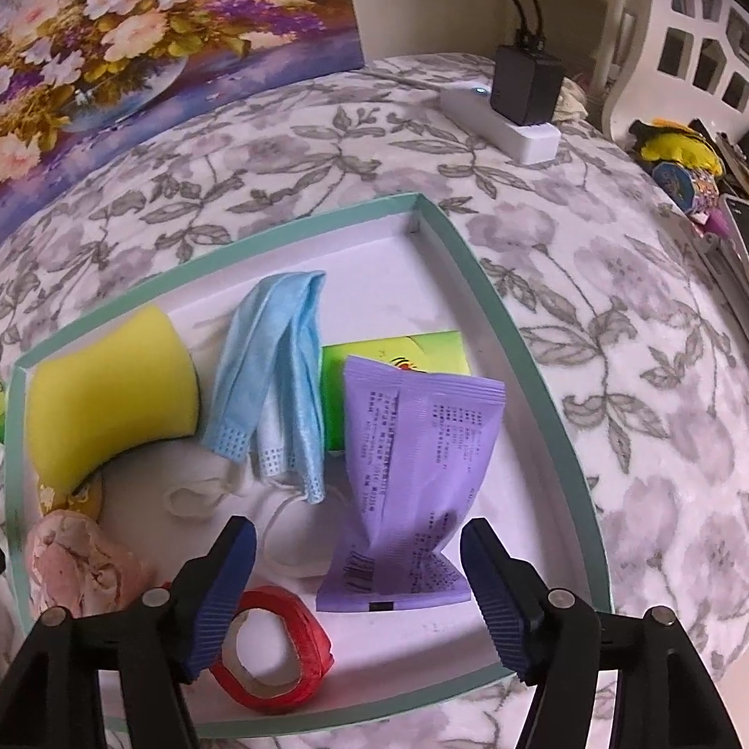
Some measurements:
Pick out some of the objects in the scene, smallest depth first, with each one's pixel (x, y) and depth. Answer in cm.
1. purple snack packet: [419, 446], 13.1 cm
2. red tape roll: [312, 645], 13.2 cm
3. blue face mask: [266, 390], 13.4 cm
4. yellow sponge: [136, 384], 15.3 cm
5. green tissue pack: [443, 352], 15.5 cm
6. shallow white box: [393, 266], 20.0 cm
7. white power strip: [468, 105], 22.8 cm

